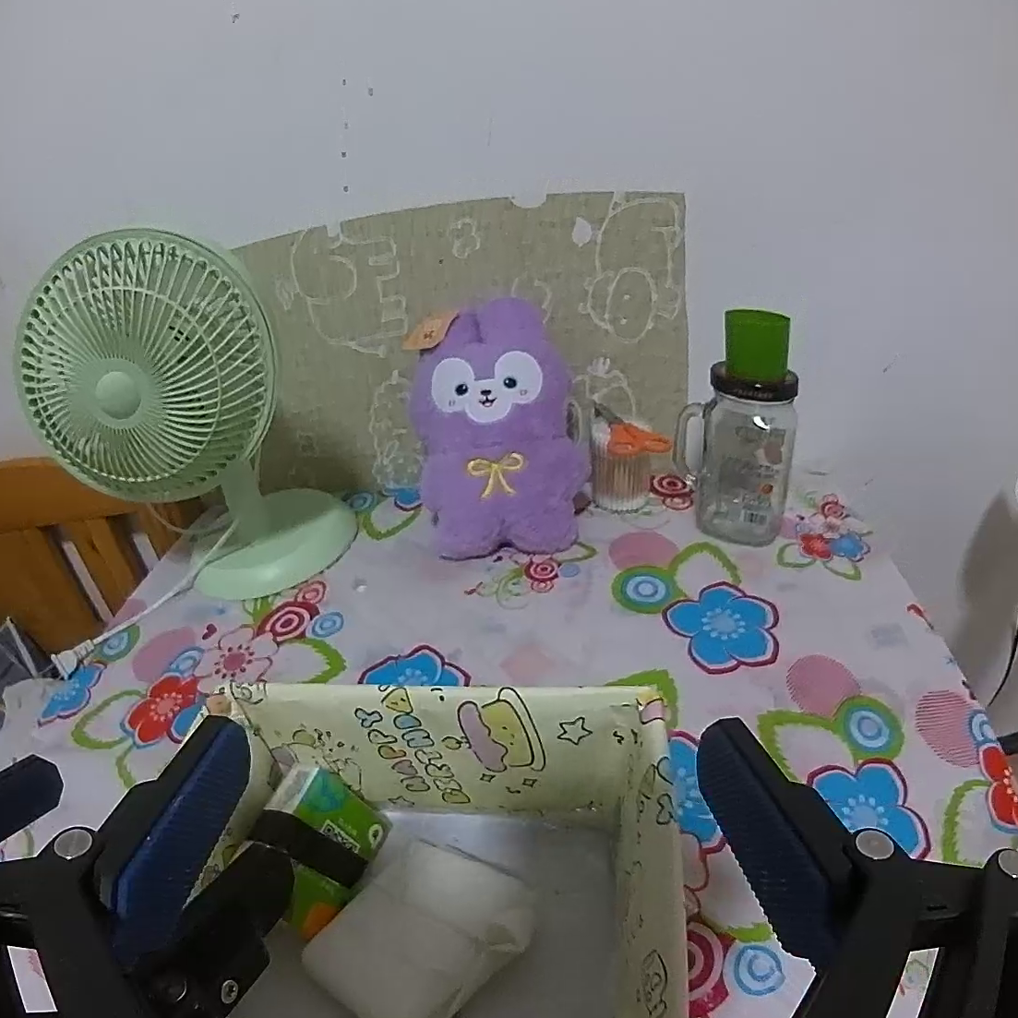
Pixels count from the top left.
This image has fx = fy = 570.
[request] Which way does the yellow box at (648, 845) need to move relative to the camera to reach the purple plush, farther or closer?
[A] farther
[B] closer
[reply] A
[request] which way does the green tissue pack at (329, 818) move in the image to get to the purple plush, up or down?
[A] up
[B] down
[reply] A
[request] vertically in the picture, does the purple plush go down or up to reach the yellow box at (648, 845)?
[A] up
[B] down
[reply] B
